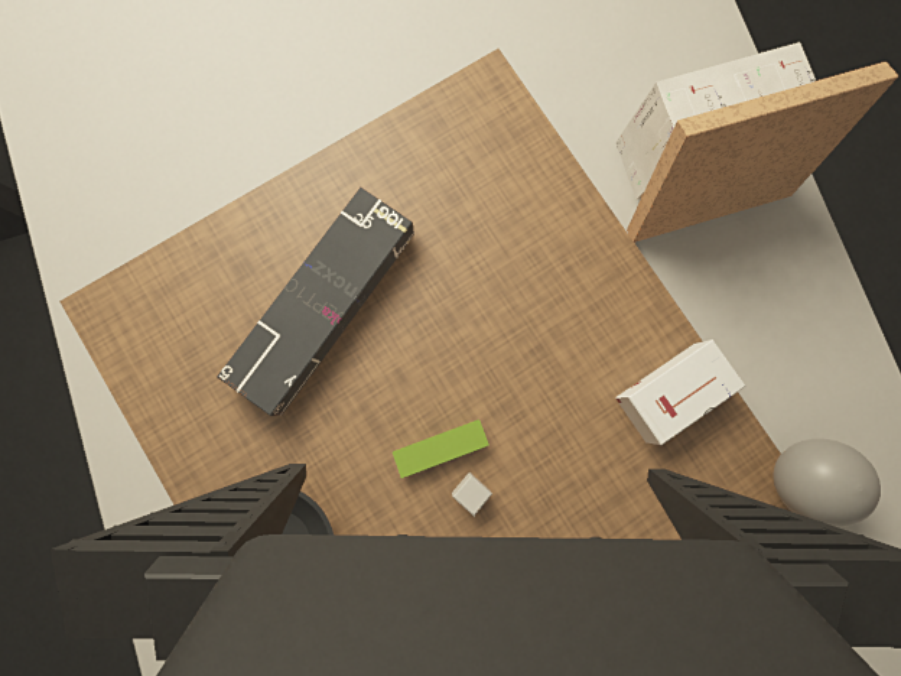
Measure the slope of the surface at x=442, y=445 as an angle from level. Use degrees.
0°.
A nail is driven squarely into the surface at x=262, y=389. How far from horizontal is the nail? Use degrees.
90°.
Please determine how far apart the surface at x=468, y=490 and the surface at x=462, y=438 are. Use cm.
3.5cm.
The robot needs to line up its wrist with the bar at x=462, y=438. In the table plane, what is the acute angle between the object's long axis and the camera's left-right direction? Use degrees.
20°.
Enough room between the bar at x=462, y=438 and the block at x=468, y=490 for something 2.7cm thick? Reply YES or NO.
NO.
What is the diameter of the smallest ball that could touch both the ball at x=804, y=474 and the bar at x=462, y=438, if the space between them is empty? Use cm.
19.4cm.
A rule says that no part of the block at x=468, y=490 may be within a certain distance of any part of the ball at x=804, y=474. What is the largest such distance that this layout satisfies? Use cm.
19.1cm.
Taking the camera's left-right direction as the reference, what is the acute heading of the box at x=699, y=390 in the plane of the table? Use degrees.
33°.
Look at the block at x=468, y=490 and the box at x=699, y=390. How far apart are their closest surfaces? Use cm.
11.2cm.
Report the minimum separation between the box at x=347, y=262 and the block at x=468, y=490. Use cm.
13.0cm.
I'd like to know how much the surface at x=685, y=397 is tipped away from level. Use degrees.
0°.
